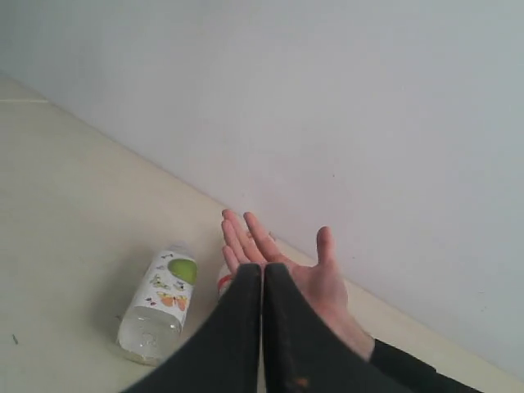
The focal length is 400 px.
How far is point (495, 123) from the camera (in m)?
0.585
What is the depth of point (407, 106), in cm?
63.4
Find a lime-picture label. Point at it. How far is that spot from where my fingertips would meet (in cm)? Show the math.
Where the fingertips would meet: at (265, 294), depth: about 12.0 cm
Lime-picture label: at (160, 303), depth: about 42.7 cm
Ahead = object depth - fingertip depth = 42.7 - 12.0 = 30.7 cm
Right of the fingertips: about -10.6 cm
Down from the fingertips: about 9.5 cm
Distance = sqrt(ahead^2 + right^2 + down^2) = sqrt(30.7^2 + (-10.6)^2 + 9.5^2) = 33.8 cm
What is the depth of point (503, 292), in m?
0.628
